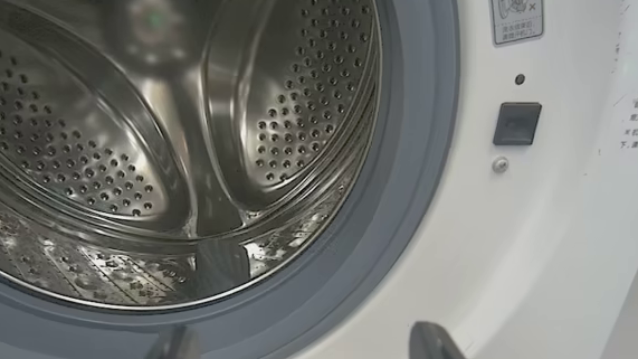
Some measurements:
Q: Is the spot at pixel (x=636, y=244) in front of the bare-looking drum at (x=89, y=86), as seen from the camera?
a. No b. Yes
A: b.
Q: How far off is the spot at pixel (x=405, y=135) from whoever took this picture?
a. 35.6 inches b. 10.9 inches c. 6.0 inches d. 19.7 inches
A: b.
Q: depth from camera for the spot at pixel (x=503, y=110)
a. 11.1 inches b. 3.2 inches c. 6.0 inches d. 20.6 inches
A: a.
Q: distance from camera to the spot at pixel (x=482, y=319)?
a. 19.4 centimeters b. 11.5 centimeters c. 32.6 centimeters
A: c.
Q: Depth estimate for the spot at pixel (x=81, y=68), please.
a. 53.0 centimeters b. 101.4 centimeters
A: a.
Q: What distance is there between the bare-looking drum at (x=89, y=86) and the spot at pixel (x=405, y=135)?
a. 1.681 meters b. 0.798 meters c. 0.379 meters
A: c.
